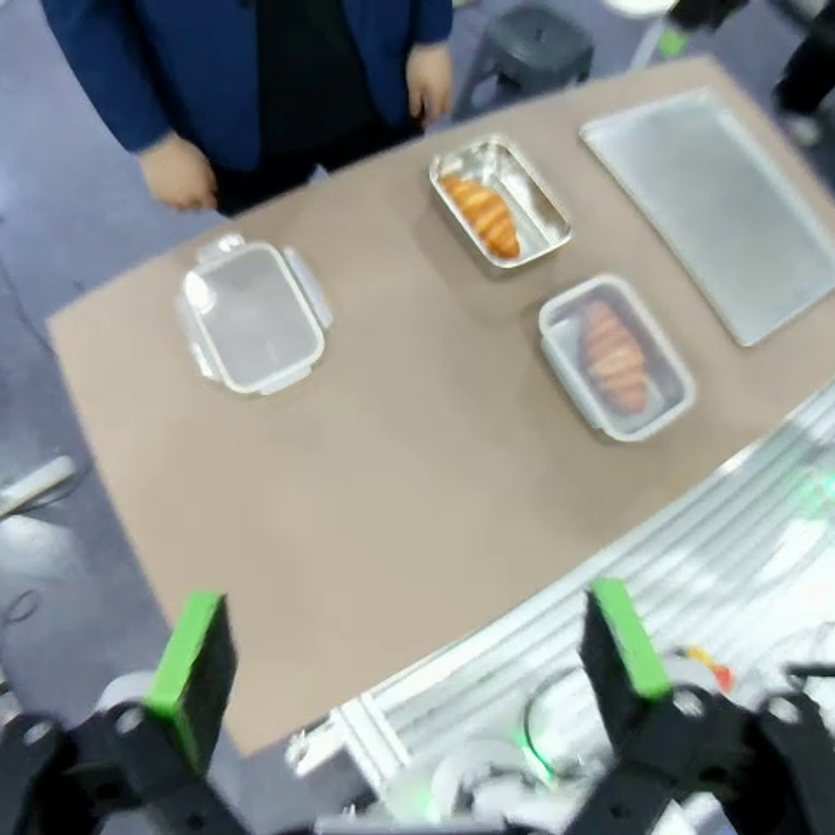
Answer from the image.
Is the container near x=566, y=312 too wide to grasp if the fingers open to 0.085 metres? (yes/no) Yes
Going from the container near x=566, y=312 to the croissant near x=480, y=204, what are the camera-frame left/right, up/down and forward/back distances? Left 0.101 metres, up 0.141 metres, forward 0.014 metres
